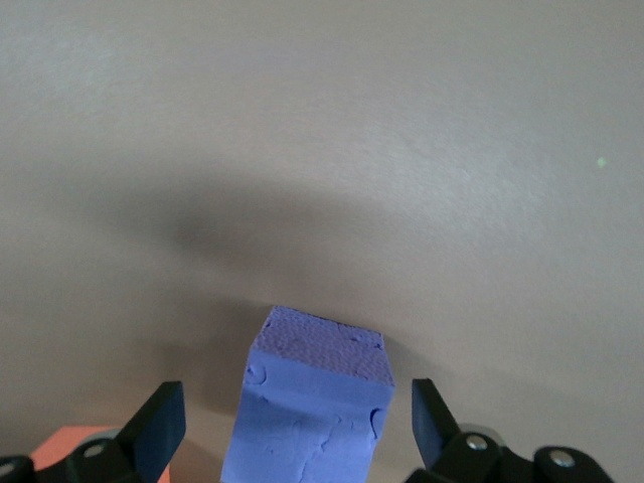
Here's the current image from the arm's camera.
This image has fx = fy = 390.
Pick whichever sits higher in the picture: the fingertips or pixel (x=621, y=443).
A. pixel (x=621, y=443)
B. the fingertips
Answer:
B.
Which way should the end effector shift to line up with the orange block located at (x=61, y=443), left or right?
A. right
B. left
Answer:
B.
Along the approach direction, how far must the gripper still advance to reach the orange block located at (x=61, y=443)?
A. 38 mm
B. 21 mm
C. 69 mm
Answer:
A.
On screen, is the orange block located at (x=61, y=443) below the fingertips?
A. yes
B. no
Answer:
A.
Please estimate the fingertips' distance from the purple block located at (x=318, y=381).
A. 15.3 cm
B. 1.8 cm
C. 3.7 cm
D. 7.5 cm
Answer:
B.
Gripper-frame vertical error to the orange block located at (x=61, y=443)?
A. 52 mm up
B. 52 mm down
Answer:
B.
